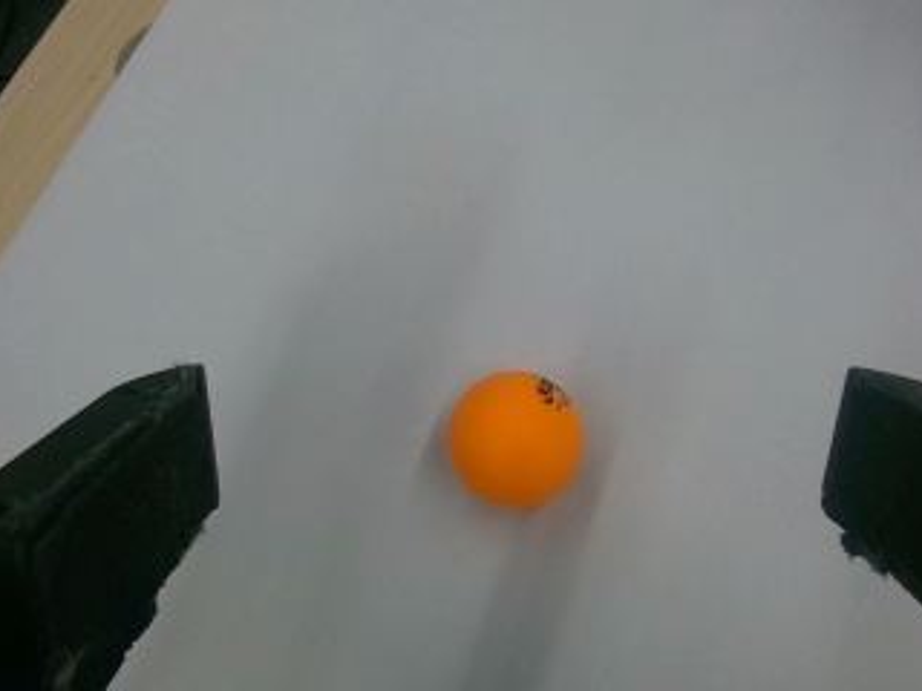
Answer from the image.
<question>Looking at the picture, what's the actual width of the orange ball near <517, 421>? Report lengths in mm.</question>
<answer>Roughly 38 millimeters.</answer>
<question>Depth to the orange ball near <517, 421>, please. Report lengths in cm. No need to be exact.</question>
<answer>Roughly 18 centimeters.</answer>
